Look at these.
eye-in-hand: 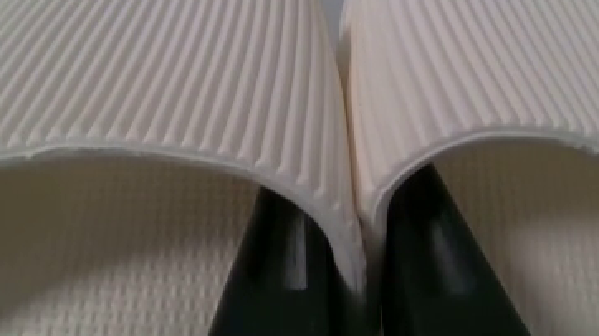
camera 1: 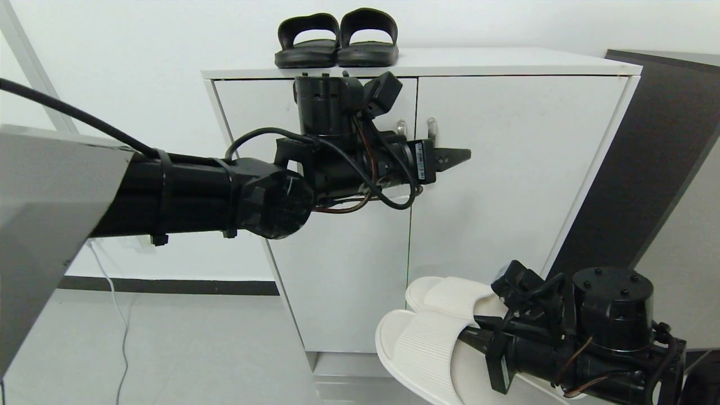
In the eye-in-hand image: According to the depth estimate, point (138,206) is 5.4 inches from the camera.
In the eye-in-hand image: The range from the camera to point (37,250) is 5.1 inches.
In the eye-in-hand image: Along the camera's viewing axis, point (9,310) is 4.7 inches out.
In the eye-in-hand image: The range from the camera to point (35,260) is 5.1 inches.
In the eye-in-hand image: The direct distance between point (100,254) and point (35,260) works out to 0.6 inches.
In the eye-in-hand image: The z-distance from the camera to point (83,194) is 5.4 inches.
